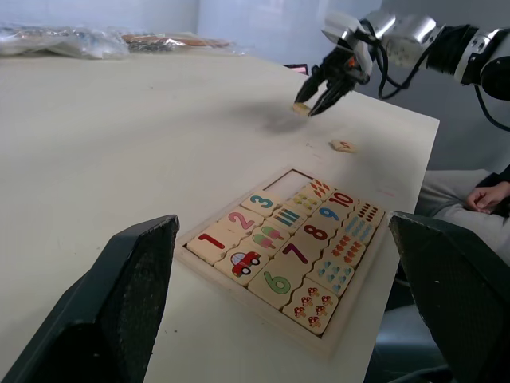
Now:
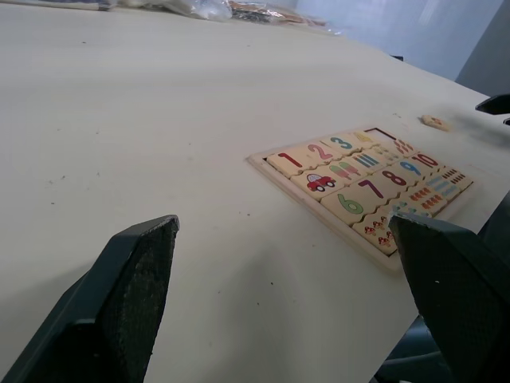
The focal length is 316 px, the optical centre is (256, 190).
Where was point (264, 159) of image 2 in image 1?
[184, 246]
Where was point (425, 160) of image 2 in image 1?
[342, 199]
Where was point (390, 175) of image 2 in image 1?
[311, 230]
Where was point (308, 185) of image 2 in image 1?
[233, 270]
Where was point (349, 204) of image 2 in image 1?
[276, 283]
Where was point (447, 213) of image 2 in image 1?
[366, 261]
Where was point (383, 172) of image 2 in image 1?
[305, 228]
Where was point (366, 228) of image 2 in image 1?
[296, 309]
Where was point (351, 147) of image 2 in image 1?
[272, 204]
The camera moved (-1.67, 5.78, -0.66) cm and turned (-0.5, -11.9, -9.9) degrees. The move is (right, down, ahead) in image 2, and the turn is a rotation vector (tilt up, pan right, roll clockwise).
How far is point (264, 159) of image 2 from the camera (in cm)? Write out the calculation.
Match in image 1: (184, 246)
Lens distortion: small
With the camera's turn undone = (184, 246) rotated by (0.5, 11.9, 9.9) degrees = (243, 234)
Parallax in y = 234 - 159 = 75 px
Pixels from centre = 234 - 190 = 44 px
Depth = (focal length * move down - pixels from centre * move ahead) / parallax = (316 * 5.78 - 44 * (-0.66)) / 75 = (1826.48 - (-29.04)) / 75 = 1855.52 / 75 = 24.7 cm
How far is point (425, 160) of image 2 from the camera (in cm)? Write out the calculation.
Match in image 1: (342, 199)
Lens distortion: small
With the camera's turn undone = (342, 199) rotated by (0.5, 11.9, 9.9) degrees = (415, 219)
Parallax in y = 219 - 160 = 59 px
Pixels from centre = 219 - 190 = 29 px
Depth = (focal length * move down - pixels from centre * move ahead) / parallax = (316 * 5.78 - 29 * (-0.66)) / 59 = (1826.48 - (-19.14)) / 59 = 1845.62 / 59 = 31.3 cm
